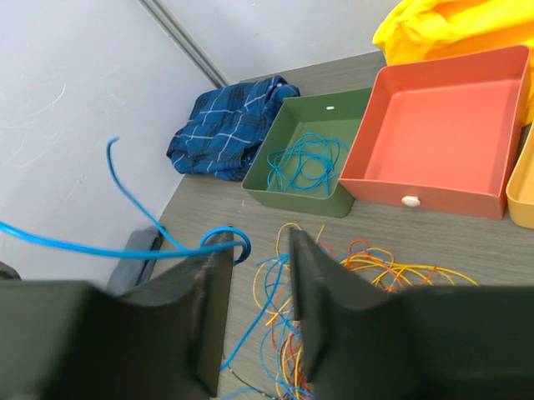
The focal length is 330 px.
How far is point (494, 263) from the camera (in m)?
0.343
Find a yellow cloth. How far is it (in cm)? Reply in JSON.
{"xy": [421, 29], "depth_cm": 43.4}
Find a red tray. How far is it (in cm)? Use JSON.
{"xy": [435, 147], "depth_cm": 44.3}
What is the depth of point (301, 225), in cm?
51.6
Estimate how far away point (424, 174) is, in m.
0.435
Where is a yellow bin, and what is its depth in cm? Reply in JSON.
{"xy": [520, 189], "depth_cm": 35.5}
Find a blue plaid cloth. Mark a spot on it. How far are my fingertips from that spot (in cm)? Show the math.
Where the fingertips would meet: at (262, 239), depth ≈ 14.9 cm
Blue plaid cloth: at (225, 131), depth ≈ 71.1 cm
Forward = object depth - fingertip depth = 71.1 - 14.9 = 56.2 cm
Right of the fingertips ≈ -9.0 cm
Down from the fingertips ≈ -16.7 cm
Distance = √(forward² + right² + down²) = √(56.2² + (-9.0)² + (-16.7)²) = 59.3 cm
